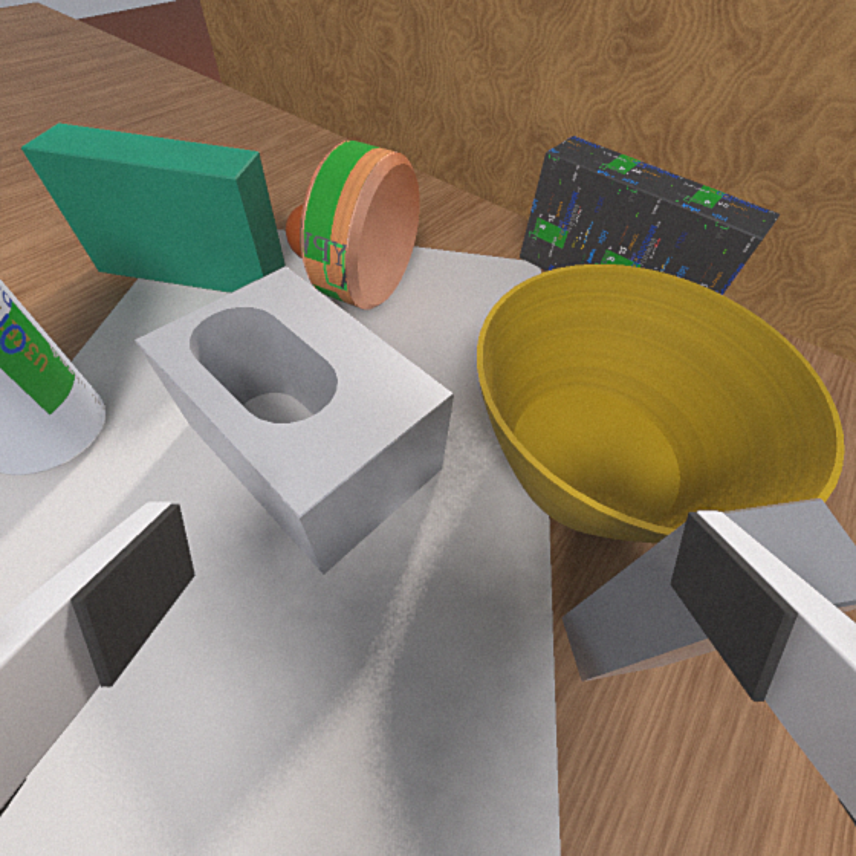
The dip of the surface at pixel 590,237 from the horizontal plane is 90 deg.
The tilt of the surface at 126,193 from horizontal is 90 deg.
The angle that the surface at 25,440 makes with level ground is 90 deg.
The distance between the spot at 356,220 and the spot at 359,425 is 11.6 cm.
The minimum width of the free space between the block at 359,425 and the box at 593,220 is 17.0 cm.
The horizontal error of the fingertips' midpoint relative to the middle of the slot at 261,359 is 11.0 cm.
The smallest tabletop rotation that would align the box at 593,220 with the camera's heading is 55 deg.
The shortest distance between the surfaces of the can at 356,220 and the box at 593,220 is 7.6 cm.
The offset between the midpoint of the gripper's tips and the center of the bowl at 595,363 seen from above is 11.9 cm.
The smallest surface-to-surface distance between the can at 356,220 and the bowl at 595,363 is 8.2 cm.
